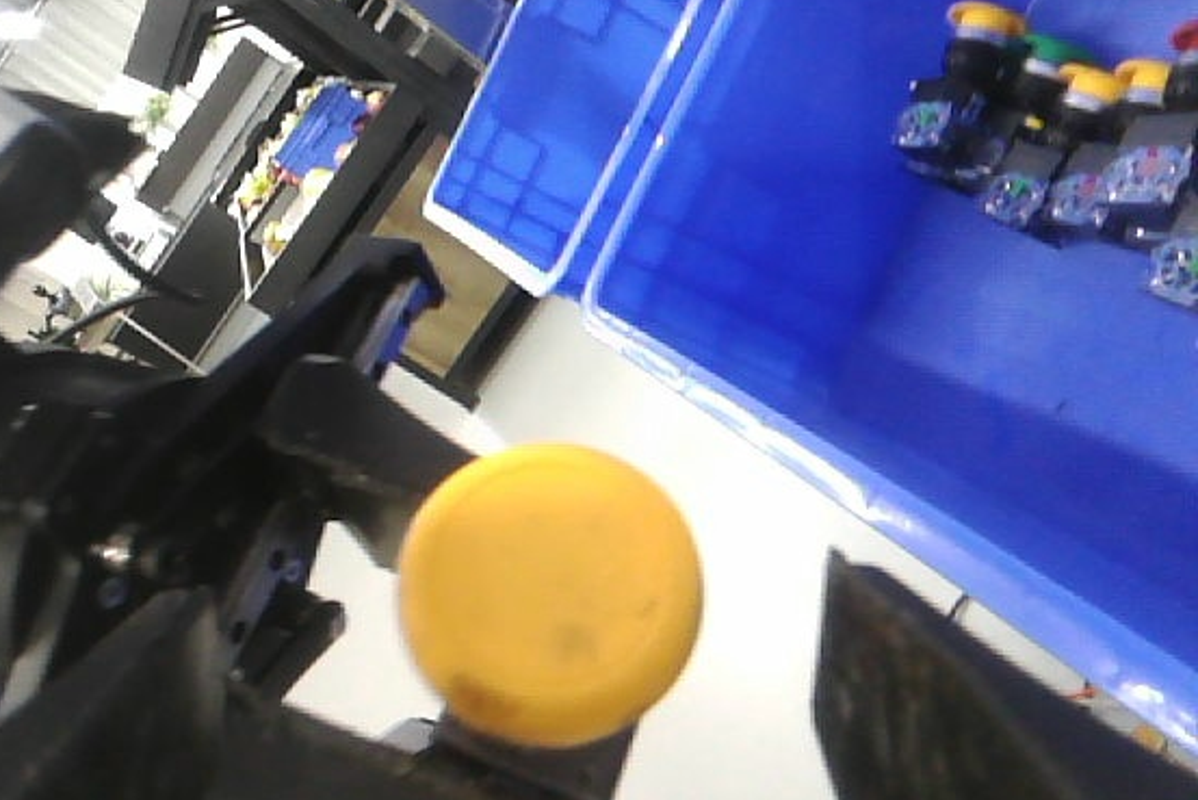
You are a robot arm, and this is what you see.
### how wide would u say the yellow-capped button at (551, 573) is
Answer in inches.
About 1.4 in, judging by the image.

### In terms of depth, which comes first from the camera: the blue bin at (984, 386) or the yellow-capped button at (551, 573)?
The yellow-capped button is nearer the lens.

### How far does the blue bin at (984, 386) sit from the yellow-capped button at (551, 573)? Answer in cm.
45.1 cm

